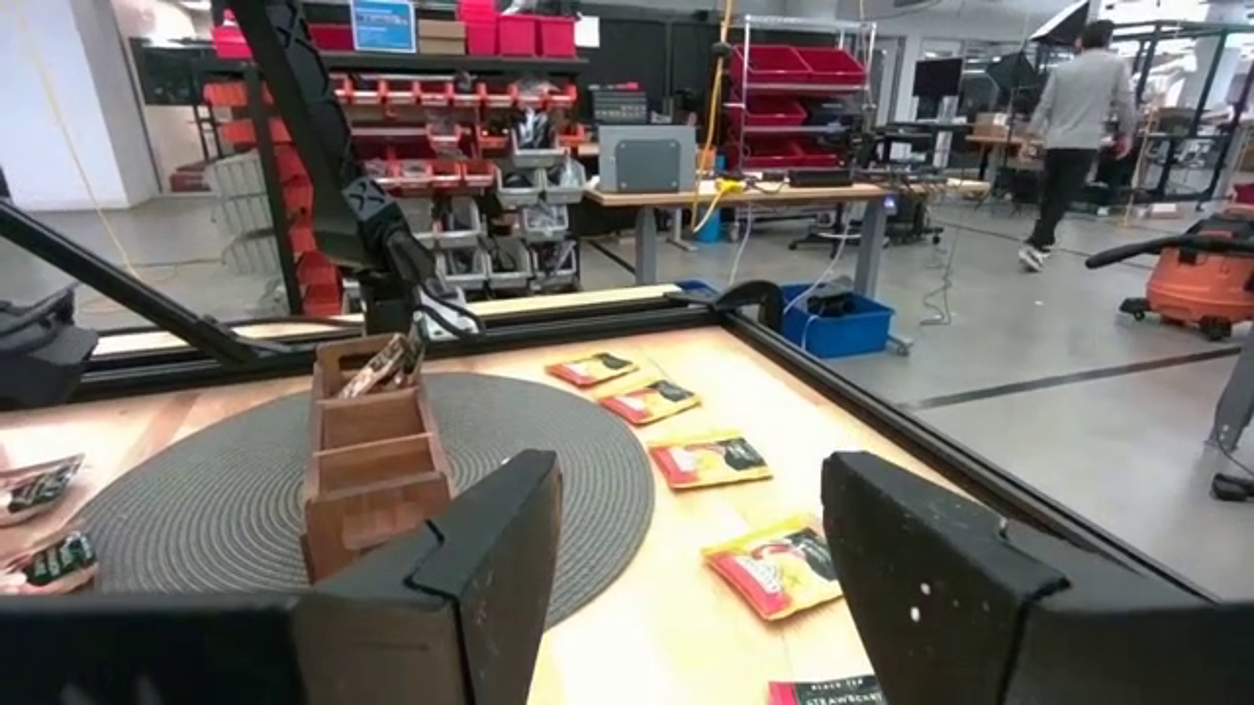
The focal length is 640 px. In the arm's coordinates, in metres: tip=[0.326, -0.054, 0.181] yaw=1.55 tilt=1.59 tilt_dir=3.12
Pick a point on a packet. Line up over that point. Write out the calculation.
Packet: pixel (776, 566)
Going straight down, the gripper lands: below the picture
Gap right in the picture ≈ 0.069 m
Gap up in the picture ≈ 0.201 m
Picture right, in the arm's axes = (cos(yaw), sin(yaw)) = (cos(1.55), sin(1.55)) = (0.021, 1.000)
Picture up, in the arm's axes = (-sin(yaw), cos(yaw)) = (-1.000, 0.021)
Move = gap right × picture right + gap up × picture up = 0.069 × (0.021, 1.000) + 0.201 × (-1.000, 0.021) = (-0.200, 0.073) m
Goal = tip + move = (0.326, -0.054) + (-0.200, 0.073) = (0.126, 0.019) m
Length of the move = √((-0.200)² + 0.073²) = 0.213 m
Lined up already (within 0.02 m)? 0.213 ≥ 0.02, so no
